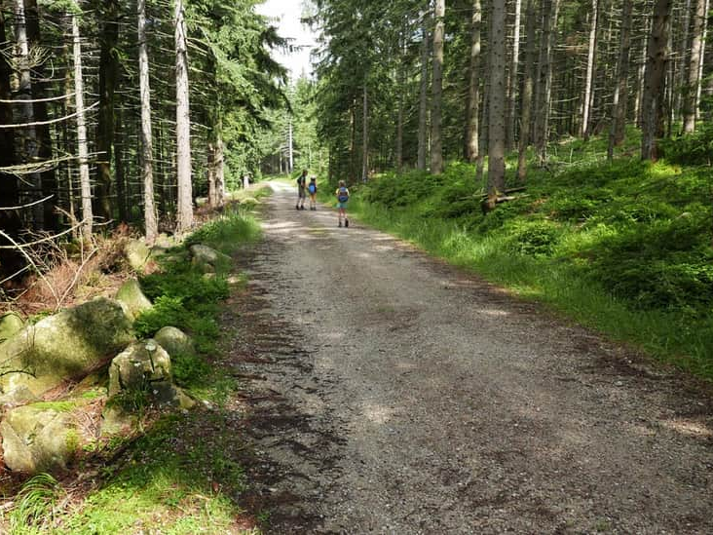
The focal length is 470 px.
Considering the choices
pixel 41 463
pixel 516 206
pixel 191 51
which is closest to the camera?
pixel 41 463

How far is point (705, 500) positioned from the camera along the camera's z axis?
3447 mm

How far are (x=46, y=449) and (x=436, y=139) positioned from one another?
21275 mm

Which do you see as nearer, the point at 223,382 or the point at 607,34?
the point at 223,382

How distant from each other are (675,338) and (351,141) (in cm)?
3330

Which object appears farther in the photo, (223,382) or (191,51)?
(191,51)

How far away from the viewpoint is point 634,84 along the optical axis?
3464cm

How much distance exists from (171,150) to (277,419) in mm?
31495

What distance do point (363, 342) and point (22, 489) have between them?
4.11 meters

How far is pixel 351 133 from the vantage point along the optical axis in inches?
1468

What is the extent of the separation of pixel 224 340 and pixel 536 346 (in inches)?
170

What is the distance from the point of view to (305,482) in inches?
150

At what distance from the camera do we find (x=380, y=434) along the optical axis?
14.6ft

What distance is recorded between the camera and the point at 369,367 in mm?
5860

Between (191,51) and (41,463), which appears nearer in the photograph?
(41,463)

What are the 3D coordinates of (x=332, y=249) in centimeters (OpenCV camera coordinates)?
(-68, -50, 1332)

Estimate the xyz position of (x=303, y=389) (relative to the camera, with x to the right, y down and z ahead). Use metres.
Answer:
(-0.61, 1.40, 5.35)

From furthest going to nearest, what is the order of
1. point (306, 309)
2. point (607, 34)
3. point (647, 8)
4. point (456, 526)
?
1. point (607, 34)
2. point (647, 8)
3. point (306, 309)
4. point (456, 526)

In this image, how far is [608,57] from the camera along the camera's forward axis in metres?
37.1

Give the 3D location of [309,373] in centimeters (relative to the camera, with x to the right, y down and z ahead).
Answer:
(-58, 131, 576)

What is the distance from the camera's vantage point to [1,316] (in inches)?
272

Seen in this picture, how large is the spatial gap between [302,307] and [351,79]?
1027 inches

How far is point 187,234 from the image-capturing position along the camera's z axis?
14.9 m
